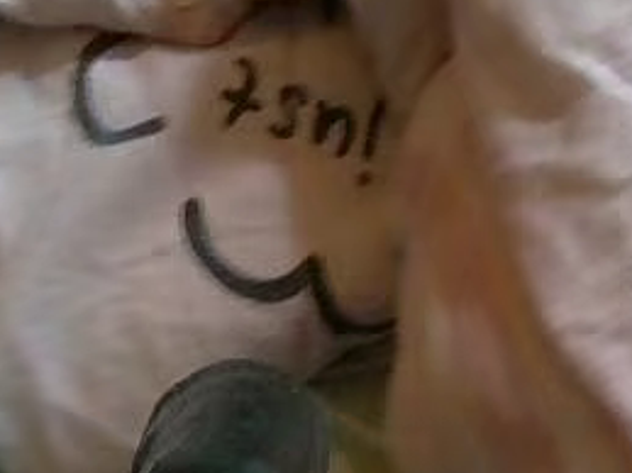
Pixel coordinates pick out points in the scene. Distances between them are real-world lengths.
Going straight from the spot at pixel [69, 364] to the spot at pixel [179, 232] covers 3.4 cm.
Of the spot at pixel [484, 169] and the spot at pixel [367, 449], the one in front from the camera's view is the spot at pixel [484, 169].
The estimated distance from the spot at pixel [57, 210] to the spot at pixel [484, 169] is 9.3 cm.
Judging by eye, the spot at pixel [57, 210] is 21.0 cm from the camera.
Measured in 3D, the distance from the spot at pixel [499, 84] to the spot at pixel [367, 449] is 8.0 cm.
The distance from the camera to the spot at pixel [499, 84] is 16.4 cm.
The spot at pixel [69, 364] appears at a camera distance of 19.8 cm.
